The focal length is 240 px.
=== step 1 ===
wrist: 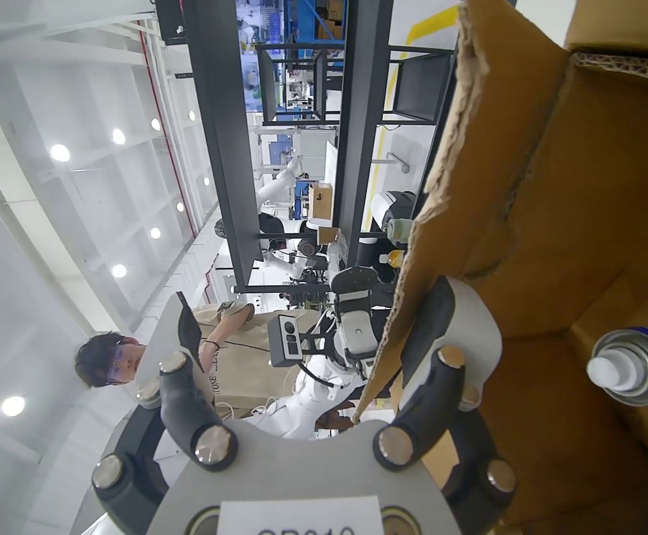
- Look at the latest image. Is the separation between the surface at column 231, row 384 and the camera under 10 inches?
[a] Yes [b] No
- b
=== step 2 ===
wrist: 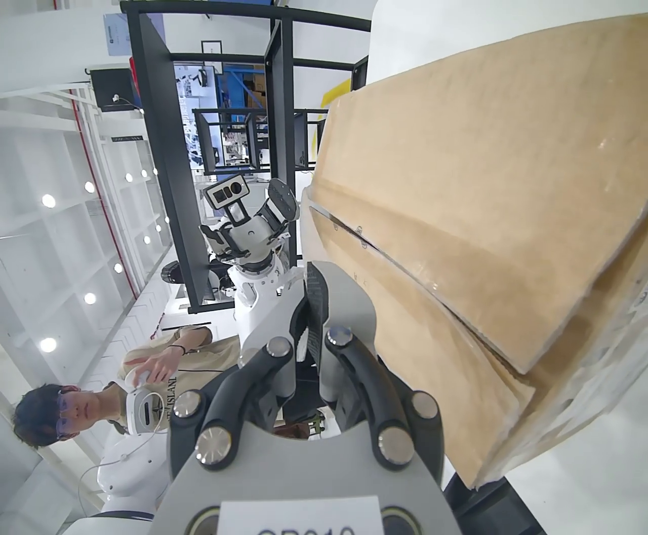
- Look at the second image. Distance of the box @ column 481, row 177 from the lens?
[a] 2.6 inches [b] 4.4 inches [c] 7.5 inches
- b
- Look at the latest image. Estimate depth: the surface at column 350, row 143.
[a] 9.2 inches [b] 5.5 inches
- a
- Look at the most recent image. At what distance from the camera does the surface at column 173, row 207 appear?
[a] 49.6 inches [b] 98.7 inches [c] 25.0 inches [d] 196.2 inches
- c
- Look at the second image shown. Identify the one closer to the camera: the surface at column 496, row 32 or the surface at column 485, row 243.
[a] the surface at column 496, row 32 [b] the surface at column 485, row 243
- b
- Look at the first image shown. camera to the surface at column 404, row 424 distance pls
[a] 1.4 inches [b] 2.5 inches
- b
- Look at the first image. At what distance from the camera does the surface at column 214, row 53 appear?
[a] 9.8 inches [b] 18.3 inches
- b
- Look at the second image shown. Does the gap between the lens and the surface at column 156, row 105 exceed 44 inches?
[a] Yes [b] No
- b
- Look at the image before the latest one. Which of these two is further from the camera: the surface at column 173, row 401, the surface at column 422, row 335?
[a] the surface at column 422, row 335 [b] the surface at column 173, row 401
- a
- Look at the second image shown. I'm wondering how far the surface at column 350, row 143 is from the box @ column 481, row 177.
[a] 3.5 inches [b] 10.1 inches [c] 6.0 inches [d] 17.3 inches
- c
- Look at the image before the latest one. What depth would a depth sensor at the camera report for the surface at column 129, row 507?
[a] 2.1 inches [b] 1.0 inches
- a
